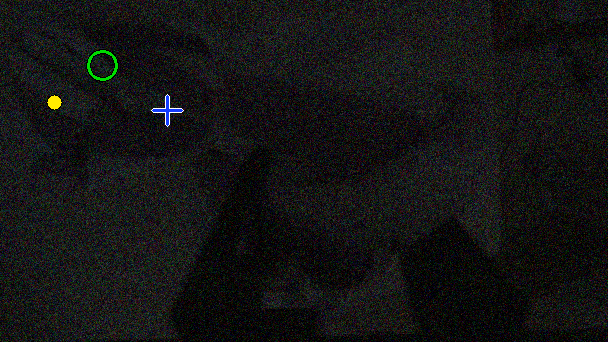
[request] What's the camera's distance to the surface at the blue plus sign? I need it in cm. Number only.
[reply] 19.2
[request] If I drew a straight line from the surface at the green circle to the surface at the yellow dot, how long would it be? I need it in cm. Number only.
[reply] 3.3
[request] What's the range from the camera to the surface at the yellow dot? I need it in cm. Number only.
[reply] 16.8
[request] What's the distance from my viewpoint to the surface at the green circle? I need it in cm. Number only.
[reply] 17.1
